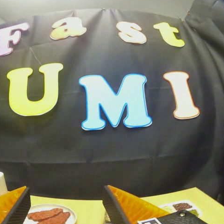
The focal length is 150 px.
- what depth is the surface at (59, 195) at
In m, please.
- The surface at (59, 195) sits about 0.588 m away.
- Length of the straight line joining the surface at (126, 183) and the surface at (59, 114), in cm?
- Somewhere around 48.8 cm.
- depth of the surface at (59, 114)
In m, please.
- Depth: 0.670 m.
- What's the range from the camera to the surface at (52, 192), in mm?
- Close to 587 mm.
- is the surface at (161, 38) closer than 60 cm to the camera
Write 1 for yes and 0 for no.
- 0
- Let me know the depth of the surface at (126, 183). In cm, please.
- Approximately 63.6 cm.
